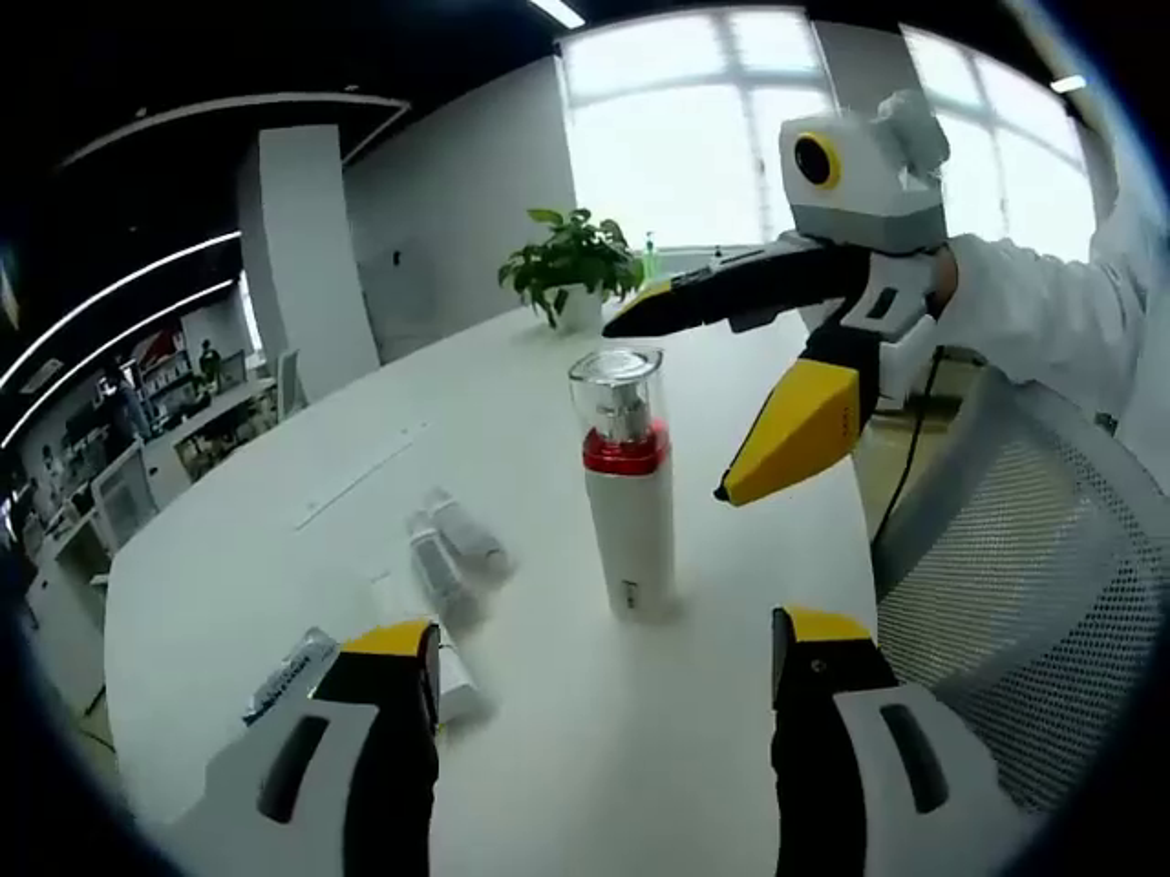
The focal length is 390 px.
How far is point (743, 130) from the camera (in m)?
1.689
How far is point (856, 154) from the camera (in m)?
0.093
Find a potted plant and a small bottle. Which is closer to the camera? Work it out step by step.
Potted plant: pixel (562, 274), depth ≈ 93.6 cm
Small bottle: pixel (615, 382), depth ≈ 16.3 cm
Compare the depths: 16.3 < 93.6
Answer: small bottle
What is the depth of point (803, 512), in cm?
29.5
